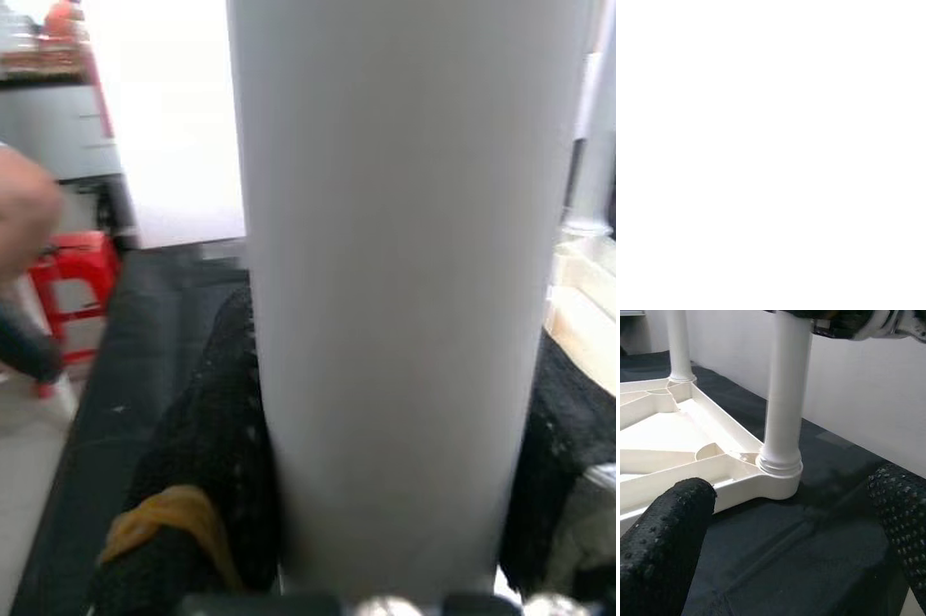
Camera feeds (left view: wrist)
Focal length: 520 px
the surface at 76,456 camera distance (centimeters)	42.6
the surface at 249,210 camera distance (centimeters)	5.8
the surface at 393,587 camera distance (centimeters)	6.3
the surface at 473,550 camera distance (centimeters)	6.2
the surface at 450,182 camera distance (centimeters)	5.5
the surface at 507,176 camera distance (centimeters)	5.6
